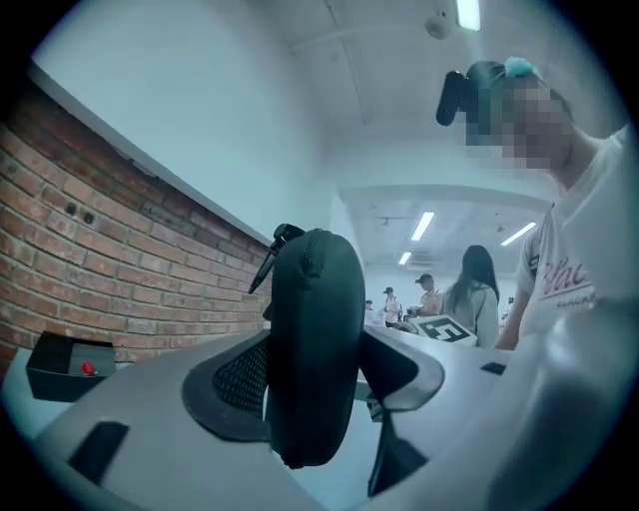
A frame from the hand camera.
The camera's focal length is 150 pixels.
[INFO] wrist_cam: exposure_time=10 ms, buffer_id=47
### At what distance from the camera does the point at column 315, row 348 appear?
It's about 0.087 m away.

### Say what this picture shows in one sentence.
It shows a fisheye view from a gripper in a room with a brick wall, where a person in a white T-shirt stands close by and others are farther back.

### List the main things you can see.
A brick wall, a black box with a red item in it, a dark padded object, pale gripper parts, a black-and-white marker, ceiling lights and several people.

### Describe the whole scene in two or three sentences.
A wide-angle view shows a bright indoor room with a brick wall on the left, white upper walls and ceiling lights. A dark padded object and pale gripper parts fill the foreground, with a black box holding something red at the left. A person in a white T-shirt with a device on their head stands at the right, and several other people are in the background.

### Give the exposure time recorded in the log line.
10 ms

